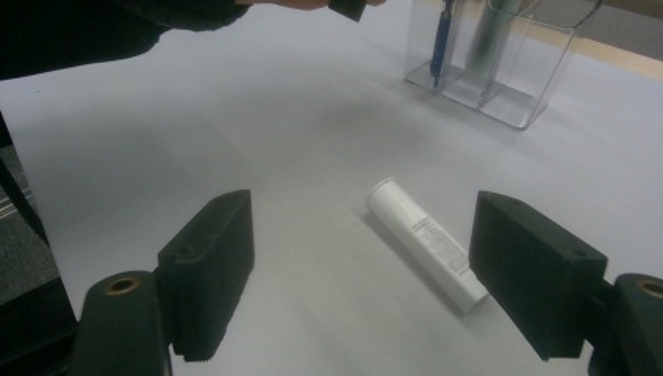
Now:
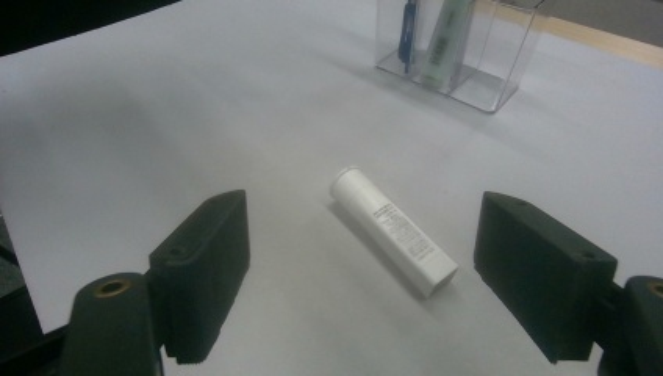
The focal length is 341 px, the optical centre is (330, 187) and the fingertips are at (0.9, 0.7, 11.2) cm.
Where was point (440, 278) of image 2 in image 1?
[481, 294]
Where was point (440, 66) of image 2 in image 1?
[469, 81]
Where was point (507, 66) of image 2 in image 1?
[540, 84]
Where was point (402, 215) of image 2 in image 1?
[441, 229]
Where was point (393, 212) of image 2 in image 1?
[431, 226]
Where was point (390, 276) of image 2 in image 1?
[426, 290]
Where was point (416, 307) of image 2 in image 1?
[453, 322]
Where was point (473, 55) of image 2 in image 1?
[504, 72]
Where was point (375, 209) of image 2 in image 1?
[414, 223]
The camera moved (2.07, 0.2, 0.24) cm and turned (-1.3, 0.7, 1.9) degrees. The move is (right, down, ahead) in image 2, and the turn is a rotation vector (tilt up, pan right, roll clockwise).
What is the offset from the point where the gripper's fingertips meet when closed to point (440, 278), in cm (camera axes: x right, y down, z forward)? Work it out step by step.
In image 1: (481, 294)
Lens distortion: small
Without the rotation = (481, 294) rotated by (1.3, -0.7, -1.9) degrees = (478, 280)
Parallax in x = 478 - 440 = 38 px
Pixels from centre = 478 - 330 = 148 px
Depth = (focal length * move right - pixels from centre * move ahead) / parallax = (341 * 2.07 - 148 * 0.24) / 38 = (705.87 - 35.52) / 38 = 670.35 / 38 = 17.6 cm
Right of the camera = (x - centre x) * depth / focal length = (440 - 330) * 17.6 / 341 = 5.7 cm
Down from the camera = (y - centre y) * depth / focal length = (278 - 187) * 17.6 / 341 = 4.7 cm
Offset = (right, down, depth) - fingertips = (5.7, 4.7, 17.6) - (0.9, 0.7, 11.2) = (4.8, 4.0, 6.4) cm
If I closed now, would that point be between the fingertips? no
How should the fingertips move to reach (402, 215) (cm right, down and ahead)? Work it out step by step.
In image 1: (441, 229)
Lens distortion: small
Without the rotation = (441, 229) rotated by (1.3, -0.7, -1.9) degrees = (437, 217)
Parallax in x = 437 - 402 = 35 px
Pixels from centre = 437 - 330 = 107 px
Depth = (focal length * move right - pixels from centre * move ahead) / parallax = (341 * 2.07 - 107 * 0.24) / 35 = (705.87 - 25.68) / 35 = 680.19 / 35 = 19.4 cm
Right of the camera = (x - centre x) * depth / focal length = (402 - 330) * 19.4 / 341 = 4.1 cm
Down from the camera = (y - centre y) * depth / focal length = (215 - 187) * 19.4 / 341 = 1.6 cm
Offset = (right, down, depth) - fingertips = (4.1, 1.6, 19.4) - (0.9, 0.7, 11.2) = (3.2, 0.9, 8.2) cm
If I closed now, would that point be between the fingertips? no
